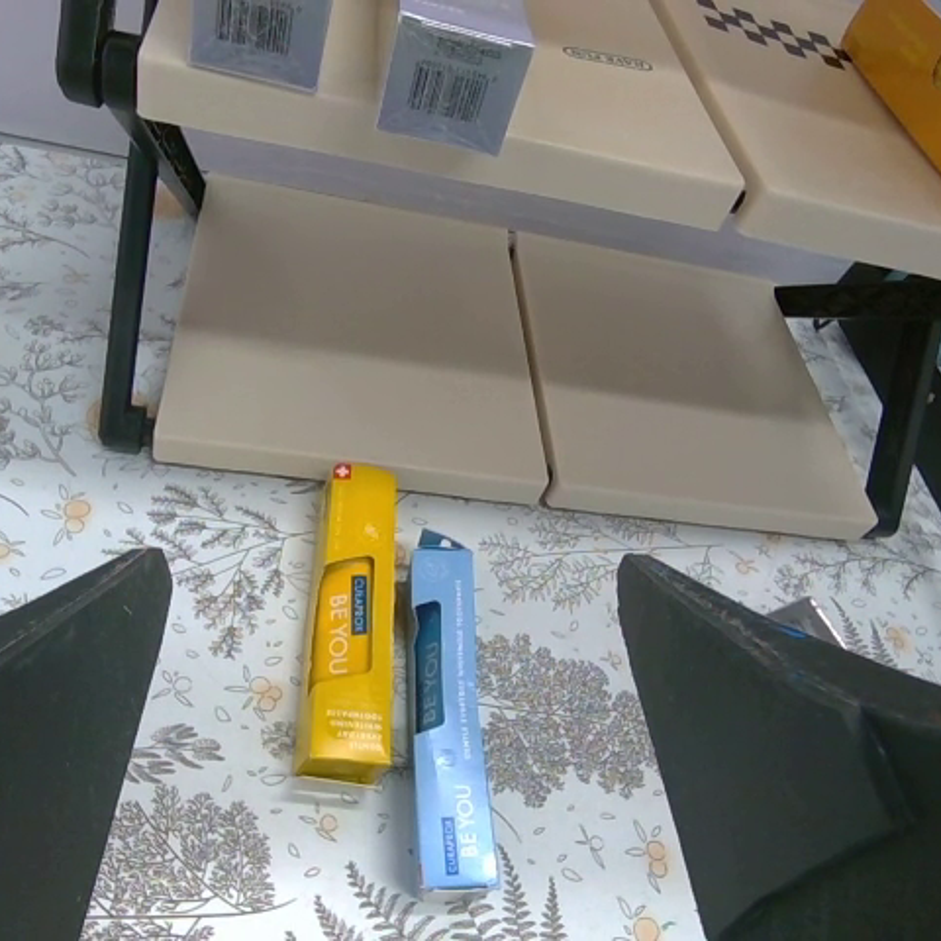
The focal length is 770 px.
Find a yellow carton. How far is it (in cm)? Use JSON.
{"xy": [346, 681], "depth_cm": 35.2}
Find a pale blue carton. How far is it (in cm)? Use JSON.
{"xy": [449, 769], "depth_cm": 33.6}
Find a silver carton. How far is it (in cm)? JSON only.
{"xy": [459, 63], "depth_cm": 23.6}
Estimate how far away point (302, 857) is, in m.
0.34
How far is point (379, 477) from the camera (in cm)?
42.1
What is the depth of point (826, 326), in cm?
66.6
